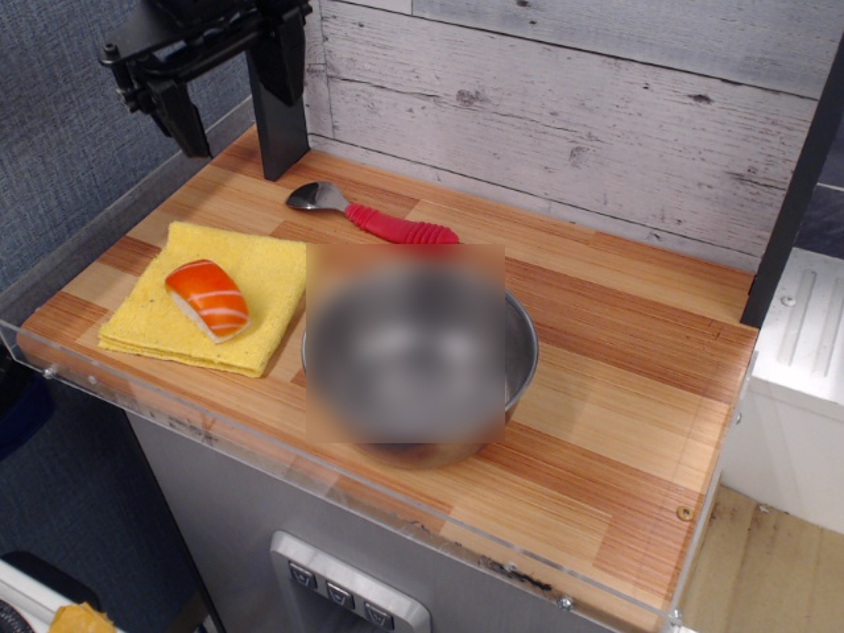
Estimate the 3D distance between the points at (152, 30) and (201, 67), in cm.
2.8
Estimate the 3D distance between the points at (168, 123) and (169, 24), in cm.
4.2
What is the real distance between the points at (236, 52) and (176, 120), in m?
0.04
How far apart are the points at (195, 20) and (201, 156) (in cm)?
6.8
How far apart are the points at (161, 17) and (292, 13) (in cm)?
5.8
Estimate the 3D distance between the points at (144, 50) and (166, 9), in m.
0.03
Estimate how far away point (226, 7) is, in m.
0.34
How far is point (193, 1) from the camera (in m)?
0.33
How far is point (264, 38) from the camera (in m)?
0.38
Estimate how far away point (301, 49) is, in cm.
38.4
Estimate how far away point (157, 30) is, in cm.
33.9
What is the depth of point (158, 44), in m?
0.33
